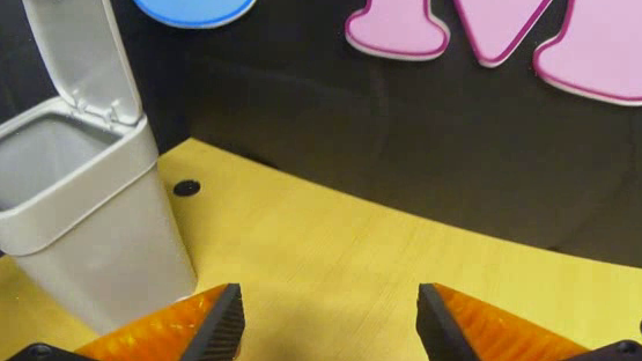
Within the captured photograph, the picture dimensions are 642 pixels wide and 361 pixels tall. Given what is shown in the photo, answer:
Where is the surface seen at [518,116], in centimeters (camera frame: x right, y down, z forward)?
(22.5, -7.6, 37.1)

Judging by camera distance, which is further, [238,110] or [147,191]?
[238,110]

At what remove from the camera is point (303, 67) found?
46.4 centimetres

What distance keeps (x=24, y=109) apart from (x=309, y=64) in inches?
25.31

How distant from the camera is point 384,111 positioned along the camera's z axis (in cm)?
45.9

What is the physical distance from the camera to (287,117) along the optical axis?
54.6 cm

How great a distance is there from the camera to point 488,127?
0.402m

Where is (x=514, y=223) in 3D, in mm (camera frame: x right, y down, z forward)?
(285, 81, 497)

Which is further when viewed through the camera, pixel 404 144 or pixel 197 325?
pixel 404 144

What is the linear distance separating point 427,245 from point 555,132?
267mm

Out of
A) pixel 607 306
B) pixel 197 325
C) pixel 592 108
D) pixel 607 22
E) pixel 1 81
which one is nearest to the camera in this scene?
pixel 197 325

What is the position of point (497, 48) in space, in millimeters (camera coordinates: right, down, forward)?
(182, -147, 323)

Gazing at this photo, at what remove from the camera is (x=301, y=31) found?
0.425 m

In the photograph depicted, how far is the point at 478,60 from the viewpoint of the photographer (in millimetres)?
346

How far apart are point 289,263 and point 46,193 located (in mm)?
346

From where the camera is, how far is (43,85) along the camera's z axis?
571mm

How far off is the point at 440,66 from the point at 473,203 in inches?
9.41

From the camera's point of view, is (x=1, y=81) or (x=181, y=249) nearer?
(x=181, y=249)

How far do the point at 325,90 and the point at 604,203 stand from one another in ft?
1.386

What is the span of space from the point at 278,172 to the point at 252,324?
33.4 centimetres

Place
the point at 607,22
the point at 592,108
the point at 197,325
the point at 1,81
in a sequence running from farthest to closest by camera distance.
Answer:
1. the point at 1,81
2. the point at 592,108
3. the point at 607,22
4. the point at 197,325

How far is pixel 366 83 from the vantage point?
440 mm

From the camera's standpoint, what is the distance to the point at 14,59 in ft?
1.681
